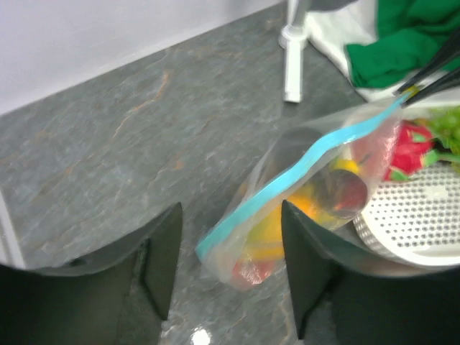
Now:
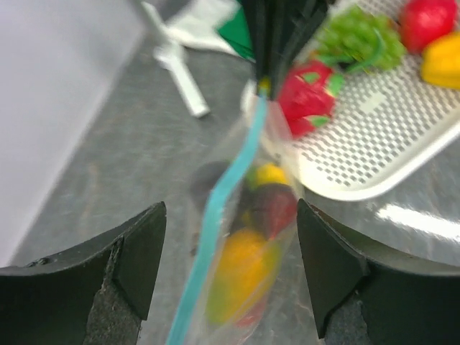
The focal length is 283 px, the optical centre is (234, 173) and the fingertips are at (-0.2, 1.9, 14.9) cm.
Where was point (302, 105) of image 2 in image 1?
[396, 155]
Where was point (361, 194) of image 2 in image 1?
[405, 254]
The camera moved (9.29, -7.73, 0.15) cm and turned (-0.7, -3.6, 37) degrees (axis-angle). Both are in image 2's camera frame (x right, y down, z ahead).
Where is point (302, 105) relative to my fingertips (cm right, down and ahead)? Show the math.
Match in image 1: (396, 155)
Lens distortion: small
Corrected for the turn = (396, 155) rotated by (0.7, 3.6, -37) degrees = (373, 48)
Disparity in x = 373 - 302 = 71 px
Pixels from centre = 373 - 234 = 139 px
Depth = (focal length * move right - pixels from centre * move ahead) / disparity = (283 * 9.29 - 139 * 0.15) / 71 = (2629.07 - 20.85) / 71 = 2608.22 / 71 = 36.7 cm
Right of the camera ~ 9.0 cm
Down from the camera ~ -8.9 cm
Offset = (right, down, depth) - fingertips = (9.0, -8.9, 36.7) - (-0.2, 1.9, 14.9) = (9.2, -10.8, 21.8) cm
If I closed now, would that point be between the fingertips? no
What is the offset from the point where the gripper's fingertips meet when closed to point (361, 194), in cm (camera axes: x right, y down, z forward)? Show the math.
Match in image 1: (405, 254)
Lens distortion: small
Corrected for the turn = (405, 254) rotated by (0.7, 3.6, -37) degrees = (443, 124)
Disparity in x = 443 - 361 = 82 px
Pixels from centre = 443 - 234 = 209 px
Depth = (focal length * move right - pixels from centre * move ahead) / disparity = (283 * 9.29 - 209 * 0.15) / 82 = (2629.07 - 31.35) / 82 = 2597.72 / 82 = 31.7 cm
Right of the camera ~ 14.4 cm
Down from the camera ~ 2.4 cm
Offset = (right, down, depth) - fingertips = (14.4, 2.4, 31.7) - (-0.2, 1.9, 14.9) = (14.6, 0.5, 16.8) cm
If I closed now, would that point be between the fingertips? no
